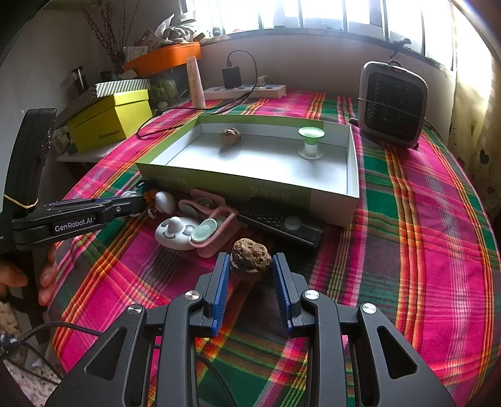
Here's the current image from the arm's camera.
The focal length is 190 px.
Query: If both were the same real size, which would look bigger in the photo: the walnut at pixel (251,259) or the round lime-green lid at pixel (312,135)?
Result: the walnut
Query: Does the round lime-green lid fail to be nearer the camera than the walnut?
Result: yes
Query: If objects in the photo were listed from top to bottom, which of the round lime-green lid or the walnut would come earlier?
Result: the round lime-green lid
